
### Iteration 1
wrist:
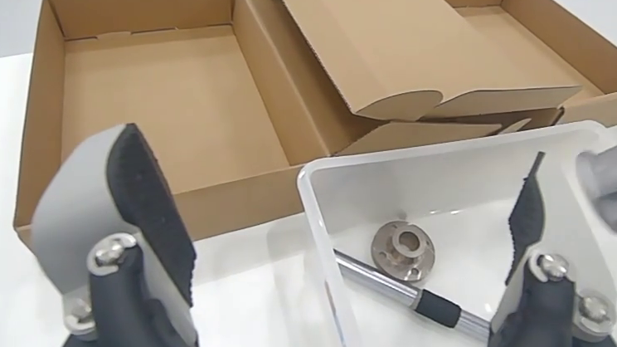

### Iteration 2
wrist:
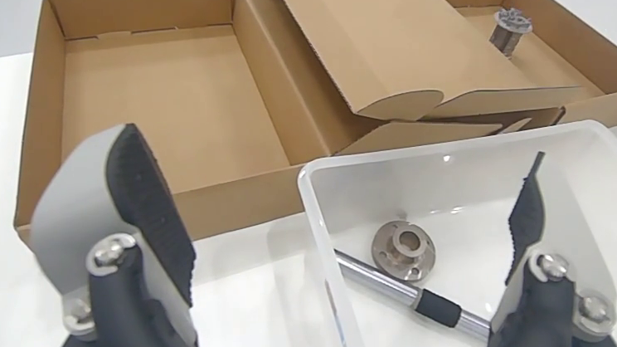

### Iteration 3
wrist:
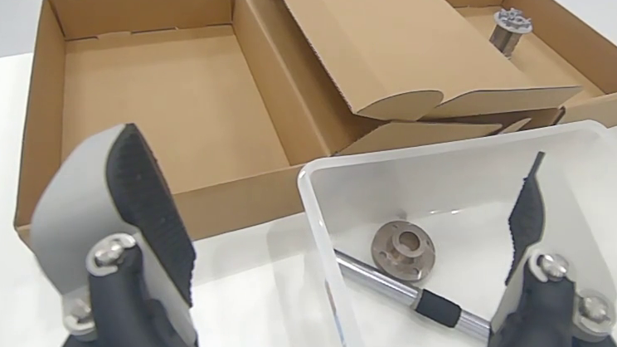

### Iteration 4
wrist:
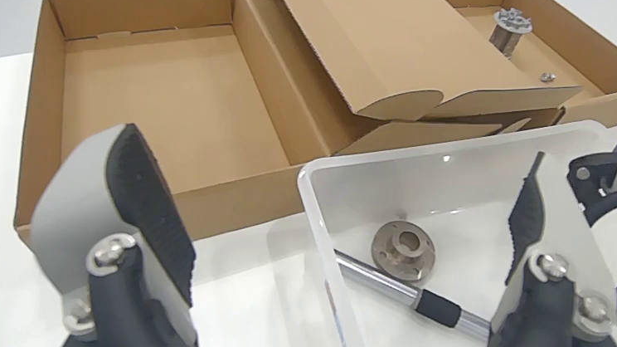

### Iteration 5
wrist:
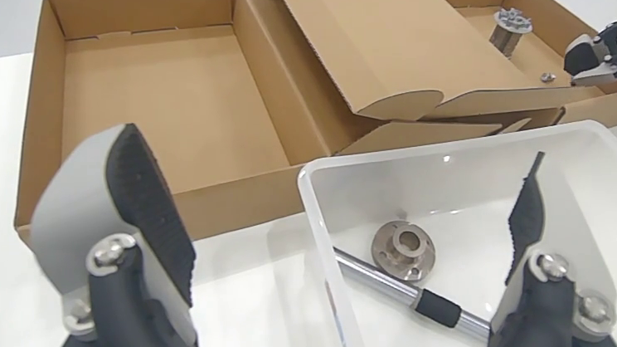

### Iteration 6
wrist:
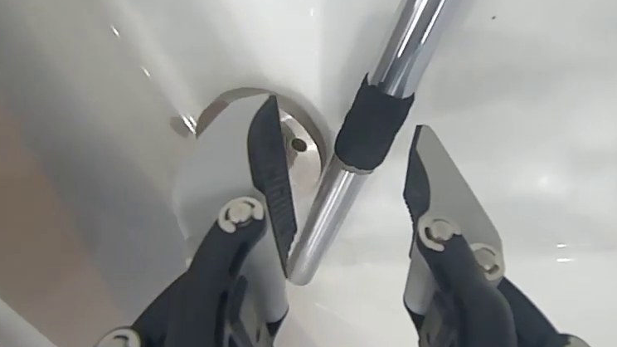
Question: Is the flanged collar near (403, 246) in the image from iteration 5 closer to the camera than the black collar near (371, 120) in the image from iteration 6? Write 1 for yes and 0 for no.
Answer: 0

